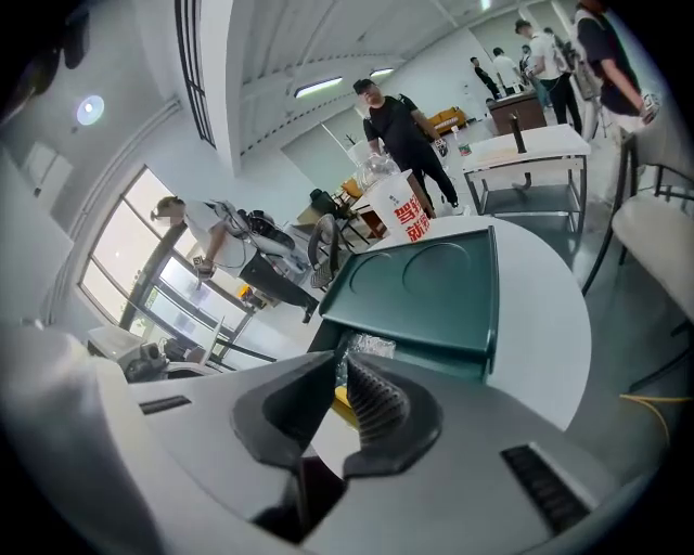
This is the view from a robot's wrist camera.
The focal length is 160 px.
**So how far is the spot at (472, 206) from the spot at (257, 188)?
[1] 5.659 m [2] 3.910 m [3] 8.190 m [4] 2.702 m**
2

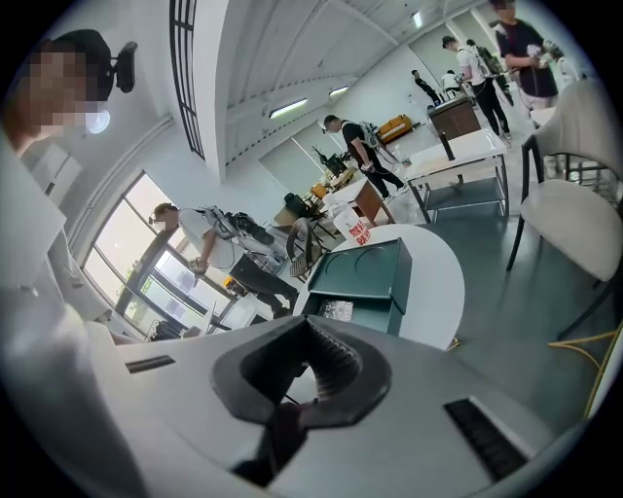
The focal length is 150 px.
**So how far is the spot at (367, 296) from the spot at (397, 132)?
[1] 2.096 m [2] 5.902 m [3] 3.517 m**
2

